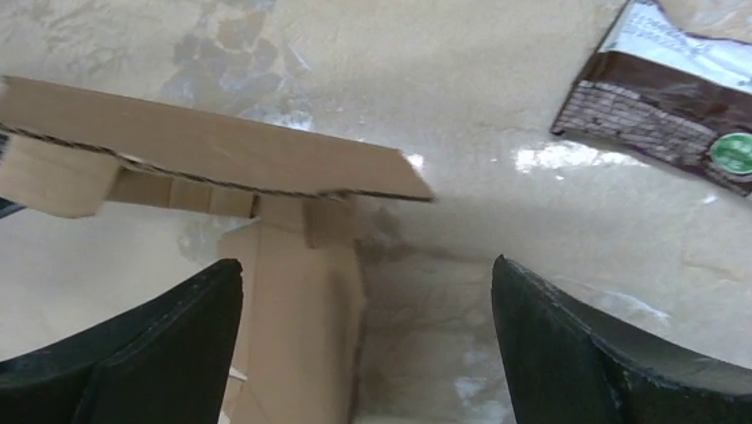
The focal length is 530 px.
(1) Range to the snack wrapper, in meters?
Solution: 0.177
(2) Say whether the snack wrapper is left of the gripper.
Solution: nope
